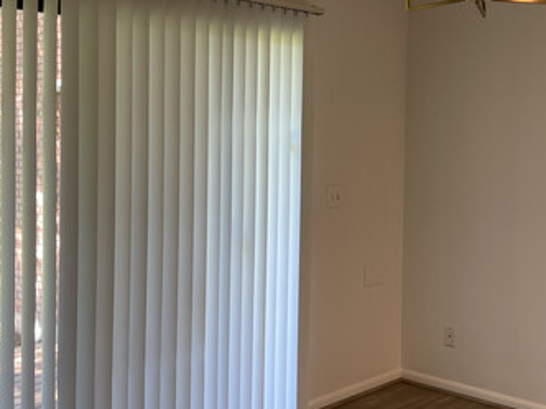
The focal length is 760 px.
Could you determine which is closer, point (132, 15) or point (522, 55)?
point (132, 15)

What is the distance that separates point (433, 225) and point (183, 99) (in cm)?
191

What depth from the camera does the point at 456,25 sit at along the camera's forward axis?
4.29 meters

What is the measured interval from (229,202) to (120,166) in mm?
578

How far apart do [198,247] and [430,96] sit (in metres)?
1.83

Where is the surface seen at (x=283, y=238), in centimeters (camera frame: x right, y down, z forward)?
(6, 17, 381)

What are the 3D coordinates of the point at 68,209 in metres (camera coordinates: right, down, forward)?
(-0.78, 0.01, 3.03)

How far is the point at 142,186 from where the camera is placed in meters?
3.19

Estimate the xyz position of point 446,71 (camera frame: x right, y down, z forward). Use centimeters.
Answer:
(102, -78, 436)

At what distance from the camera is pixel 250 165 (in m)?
3.58

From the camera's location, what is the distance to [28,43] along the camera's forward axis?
112 inches

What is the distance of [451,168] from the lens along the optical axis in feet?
14.4

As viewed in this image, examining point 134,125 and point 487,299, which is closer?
point 134,125

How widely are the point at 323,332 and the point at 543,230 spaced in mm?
1322

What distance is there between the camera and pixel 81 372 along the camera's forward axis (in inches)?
123

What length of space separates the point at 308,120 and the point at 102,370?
1548 millimetres

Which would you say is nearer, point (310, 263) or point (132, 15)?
point (132, 15)

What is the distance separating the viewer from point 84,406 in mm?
3150

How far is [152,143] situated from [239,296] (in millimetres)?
861

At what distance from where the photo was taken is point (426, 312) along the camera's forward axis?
181 inches

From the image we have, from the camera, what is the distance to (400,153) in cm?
457
